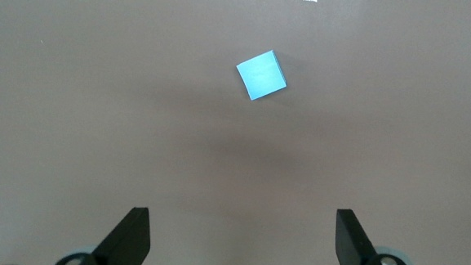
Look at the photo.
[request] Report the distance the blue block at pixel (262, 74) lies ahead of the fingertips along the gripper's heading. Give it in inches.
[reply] 13.5
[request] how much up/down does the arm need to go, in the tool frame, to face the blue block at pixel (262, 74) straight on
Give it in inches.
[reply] 2.5 up
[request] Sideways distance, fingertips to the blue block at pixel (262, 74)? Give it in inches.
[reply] 0.3 to the right
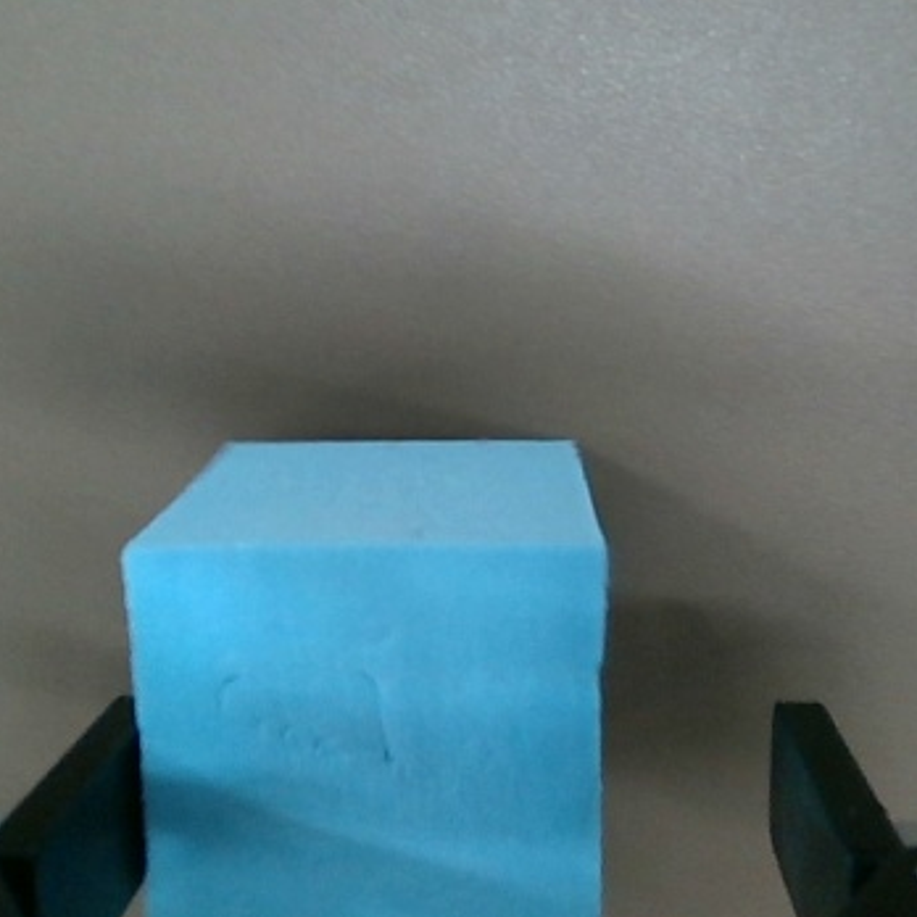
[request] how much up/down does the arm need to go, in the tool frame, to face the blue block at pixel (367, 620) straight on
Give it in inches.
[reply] 1.2 up
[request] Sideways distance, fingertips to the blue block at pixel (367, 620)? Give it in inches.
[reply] 0.4 to the left
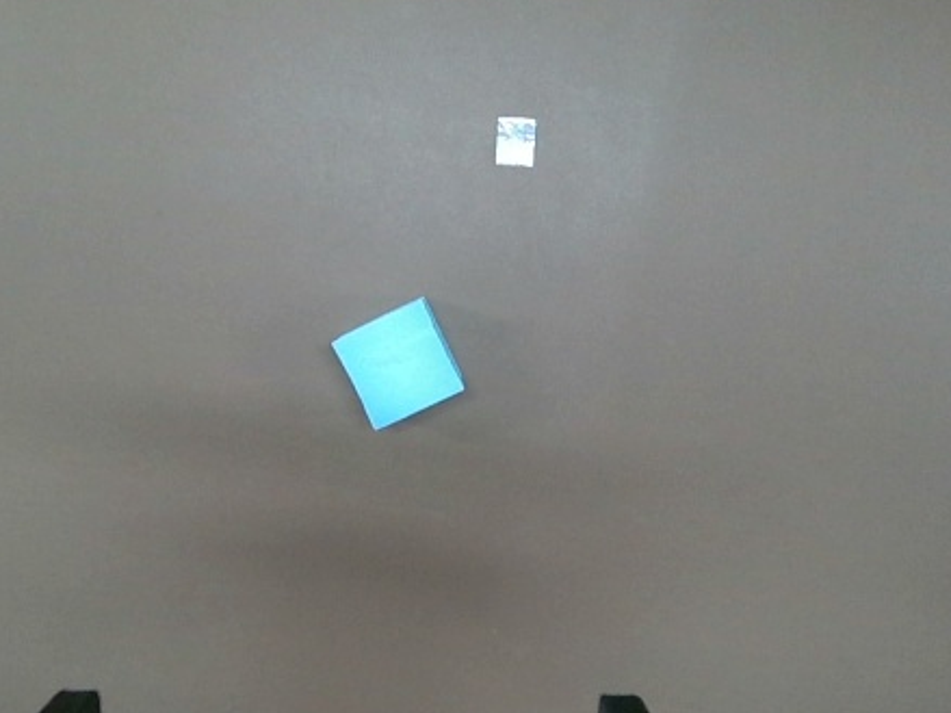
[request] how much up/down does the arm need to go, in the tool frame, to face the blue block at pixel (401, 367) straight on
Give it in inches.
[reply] 1.9 up
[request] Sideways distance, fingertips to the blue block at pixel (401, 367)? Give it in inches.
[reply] 0.3 to the right
